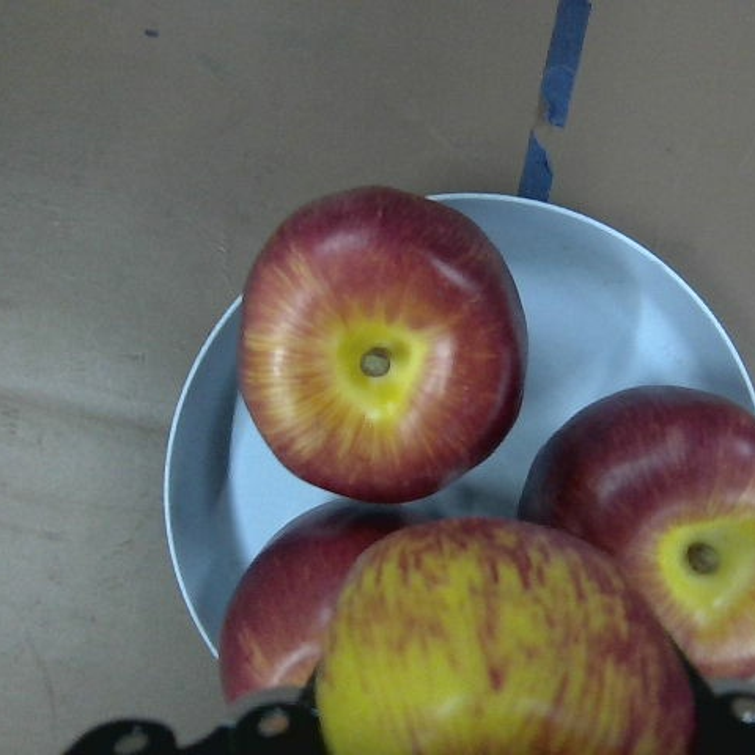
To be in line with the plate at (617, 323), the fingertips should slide 0.04m right.
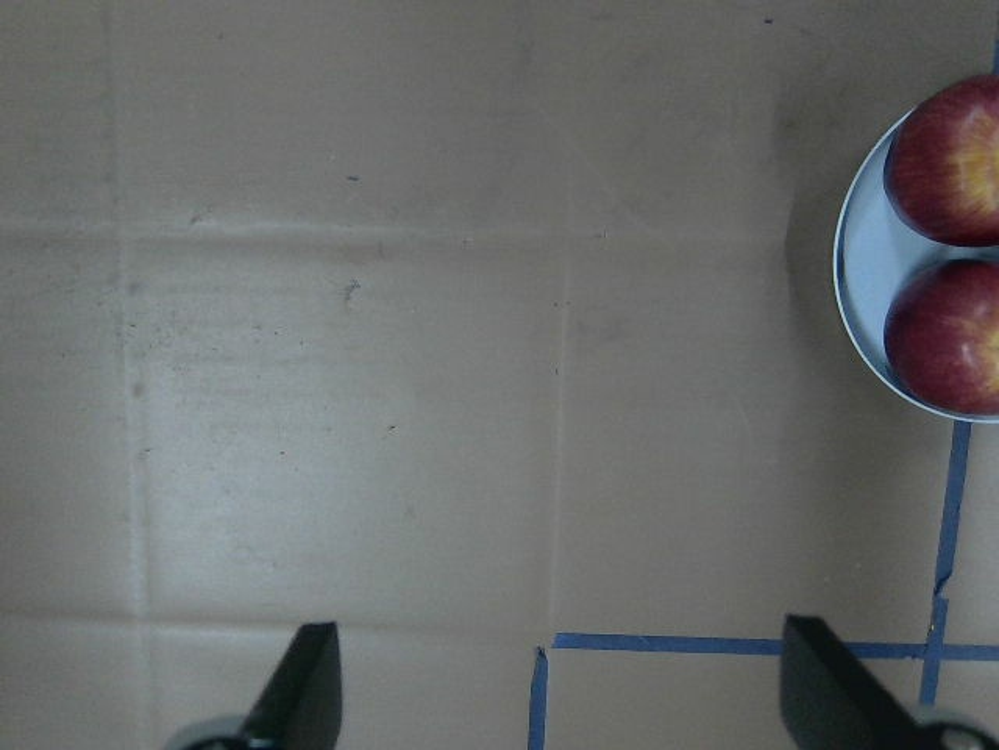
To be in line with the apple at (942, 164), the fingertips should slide 0.19m right.
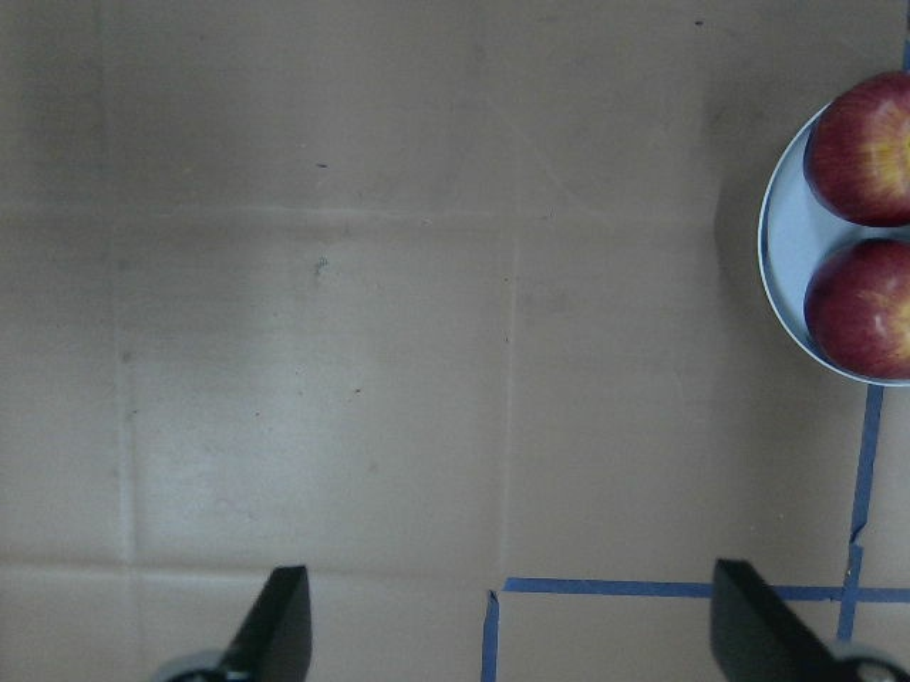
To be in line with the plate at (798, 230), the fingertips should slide 0.19m right.
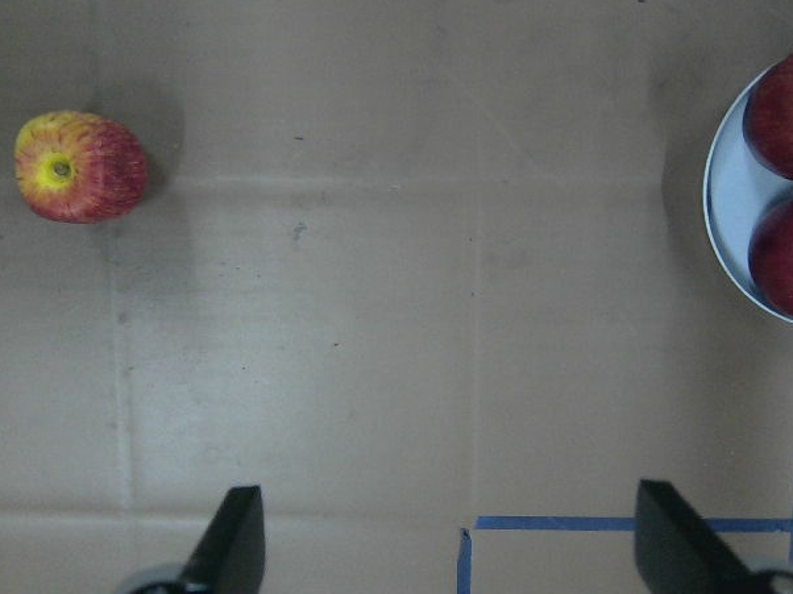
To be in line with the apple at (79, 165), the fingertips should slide 0.20m left.
